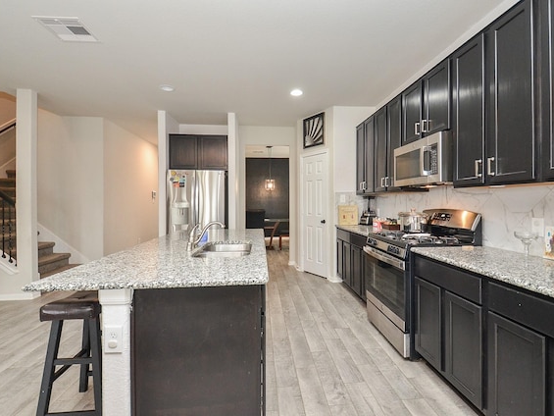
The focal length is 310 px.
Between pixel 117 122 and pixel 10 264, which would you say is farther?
pixel 117 122

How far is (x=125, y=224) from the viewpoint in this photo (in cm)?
658

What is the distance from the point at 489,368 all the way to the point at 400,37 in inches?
103

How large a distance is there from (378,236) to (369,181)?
1.49 metres

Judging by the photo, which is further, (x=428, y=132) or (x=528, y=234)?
(x=428, y=132)

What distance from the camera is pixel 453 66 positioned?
2.30 metres

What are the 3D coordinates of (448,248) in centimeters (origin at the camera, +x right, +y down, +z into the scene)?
(126, 30, 224)

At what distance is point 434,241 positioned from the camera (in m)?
2.43

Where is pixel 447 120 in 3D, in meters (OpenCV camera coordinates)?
(1.33, -0.68, 2.37)

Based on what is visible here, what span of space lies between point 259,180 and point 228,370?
360 inches

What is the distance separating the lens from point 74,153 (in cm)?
566

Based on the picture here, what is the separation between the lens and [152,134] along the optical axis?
6.97 metres

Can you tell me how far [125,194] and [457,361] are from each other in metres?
6.47

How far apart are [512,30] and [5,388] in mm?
3884

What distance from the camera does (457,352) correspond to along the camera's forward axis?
183 centimetres

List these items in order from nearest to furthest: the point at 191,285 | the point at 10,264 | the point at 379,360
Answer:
the point at 191,285
the point at 379,360
the point at 10,264

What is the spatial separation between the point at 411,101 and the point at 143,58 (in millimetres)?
2708

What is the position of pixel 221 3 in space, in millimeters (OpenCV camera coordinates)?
(-403, -1485, 2278)

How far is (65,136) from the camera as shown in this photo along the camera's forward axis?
18.6 feet

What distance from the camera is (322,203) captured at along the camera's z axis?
5056mm

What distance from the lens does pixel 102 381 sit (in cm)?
141

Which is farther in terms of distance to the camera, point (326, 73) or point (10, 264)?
point (10, 264)

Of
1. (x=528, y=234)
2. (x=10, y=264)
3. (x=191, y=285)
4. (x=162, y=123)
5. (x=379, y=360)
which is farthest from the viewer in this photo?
(x=162, y=123)
